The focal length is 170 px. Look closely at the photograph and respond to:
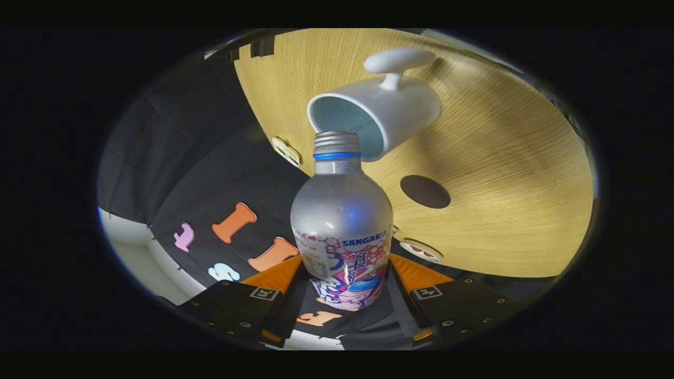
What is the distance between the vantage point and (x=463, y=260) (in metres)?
0.296

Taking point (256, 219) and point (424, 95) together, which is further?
point (256, 219)

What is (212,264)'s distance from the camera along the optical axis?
0.596 meters

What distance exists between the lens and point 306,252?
99mm

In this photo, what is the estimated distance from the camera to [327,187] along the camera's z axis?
9.0 centimetres

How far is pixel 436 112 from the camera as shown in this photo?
108mm

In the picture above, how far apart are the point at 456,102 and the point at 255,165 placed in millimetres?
747

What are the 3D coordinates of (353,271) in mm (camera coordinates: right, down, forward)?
(8, 52, 95)

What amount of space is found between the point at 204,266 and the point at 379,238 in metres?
0.929

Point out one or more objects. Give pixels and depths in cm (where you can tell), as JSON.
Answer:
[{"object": "cup", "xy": [410, 105], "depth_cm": 9.1}, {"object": "knob-like handle", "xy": [395, 62]}]

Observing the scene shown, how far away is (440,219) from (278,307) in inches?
10.67

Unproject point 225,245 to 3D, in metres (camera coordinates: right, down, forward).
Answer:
(-0.514, 0.249, 0.621)

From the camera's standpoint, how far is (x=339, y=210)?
0.275 ft

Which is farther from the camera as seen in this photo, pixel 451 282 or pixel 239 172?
pixel 239 172

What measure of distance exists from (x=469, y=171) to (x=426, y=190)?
8.6 centimetres

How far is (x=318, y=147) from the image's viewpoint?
0.299 feet

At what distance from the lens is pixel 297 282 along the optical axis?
0.098m

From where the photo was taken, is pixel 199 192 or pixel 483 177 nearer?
pixel 483 177
